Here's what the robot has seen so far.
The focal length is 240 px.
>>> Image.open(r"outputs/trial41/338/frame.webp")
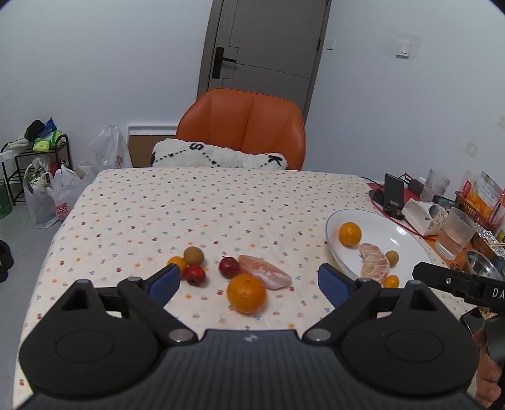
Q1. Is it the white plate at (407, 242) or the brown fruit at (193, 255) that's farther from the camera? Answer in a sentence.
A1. Of the pair the white plate at (407, 242) and the brown fruit at (193, 255), the one farther out is the white plate.

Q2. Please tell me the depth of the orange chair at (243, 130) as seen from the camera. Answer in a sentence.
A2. The estimated depth of the orange chair at (243, 130) from the camera is 85 centimeters.

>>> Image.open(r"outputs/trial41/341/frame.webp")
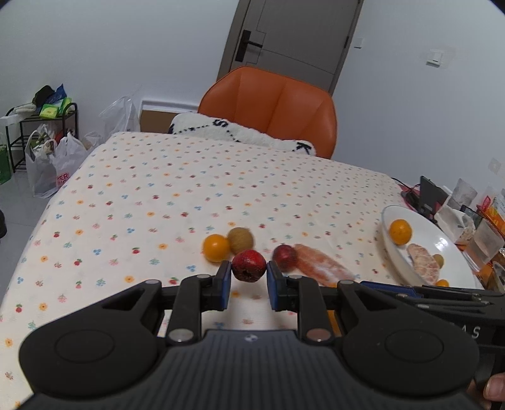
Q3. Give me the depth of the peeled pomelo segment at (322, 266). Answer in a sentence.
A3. The distance from the camera to the peeled pomelo segment at (322, 266) is 21 centimeters.

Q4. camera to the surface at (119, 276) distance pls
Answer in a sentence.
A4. The surface at (119, 276) appears at a camera distance of 17 centimeters.

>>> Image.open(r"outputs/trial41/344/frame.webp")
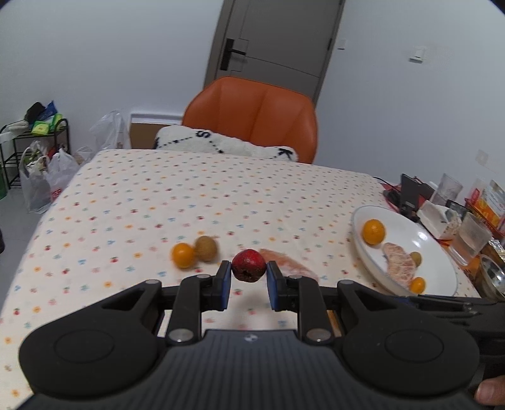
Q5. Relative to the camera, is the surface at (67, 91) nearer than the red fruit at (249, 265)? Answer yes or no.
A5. No

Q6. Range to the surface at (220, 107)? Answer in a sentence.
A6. The surface at (220, 107) sits 78 centimeters from the camera.

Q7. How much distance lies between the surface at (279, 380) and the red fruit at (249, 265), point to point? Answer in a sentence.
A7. The segment joining the surface at (279, 380) and the red fruit at (249, 265) has a length of 11 centimeters.

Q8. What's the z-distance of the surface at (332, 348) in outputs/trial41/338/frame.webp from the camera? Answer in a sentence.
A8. The range from the camera to the surface at (332, 348) in outputs/trial41/338/frame.webp is 5 centimeters.

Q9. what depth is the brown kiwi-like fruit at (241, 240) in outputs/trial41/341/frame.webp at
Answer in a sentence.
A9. The brown kiwi-like fruit at (241, 240) in outputs/trial41/341/frame.webp has a depth from the camera of 21 centimeters.

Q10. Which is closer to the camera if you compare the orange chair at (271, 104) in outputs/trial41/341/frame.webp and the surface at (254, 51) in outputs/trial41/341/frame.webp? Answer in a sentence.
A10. Measured from the camera, the closer of the orange chair at (271, 104) in outputs/trial41/341/frame.webp and the surface at (254, 51) in outputs/trial41/341/frame.webp is the orange chair at (271, 104) in outputs/trial41/341/frame.webp.

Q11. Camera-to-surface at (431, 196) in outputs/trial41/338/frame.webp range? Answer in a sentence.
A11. Seen from the camera, the surface at (431, 196) in outputs/trial41/338/frame.webp lies at a depth of 52 centimeters.

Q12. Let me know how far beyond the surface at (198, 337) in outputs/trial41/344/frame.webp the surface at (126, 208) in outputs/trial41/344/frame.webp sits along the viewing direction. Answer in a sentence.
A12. The extra depth of the surface at (126, 208) in outputs/trial41/344/frame.webp over the surface at (198, 337) in outputs/trial41/344/frame.webp is 22 centimeters.

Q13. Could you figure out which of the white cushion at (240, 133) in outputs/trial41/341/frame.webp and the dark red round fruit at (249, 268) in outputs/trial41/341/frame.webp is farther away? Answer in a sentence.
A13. Looking at the white cushion at (240, 133) in outputs/trial41/341/frame.webp and the dark red round fruit at (249, 268) in outputs/trial41/341/frame.webp, the one further back is the white cushion.

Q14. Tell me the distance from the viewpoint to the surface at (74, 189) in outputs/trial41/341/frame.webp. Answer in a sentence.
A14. The surface at (74, 189) in outputs/trial41/341/frame.webp appears at a camera distance of 23 centimeters.

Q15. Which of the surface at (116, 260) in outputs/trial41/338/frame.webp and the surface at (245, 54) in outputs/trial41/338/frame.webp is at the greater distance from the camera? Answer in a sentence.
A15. When the surface at (116, 260) in outputs/trial41/338/frame.webp and the surface at (245, 54) in outputs/trial41/338/frame.webp are compared by camera distance, the farther is the surface at (245, 54) in outputs/trial41/338/frame.webp.

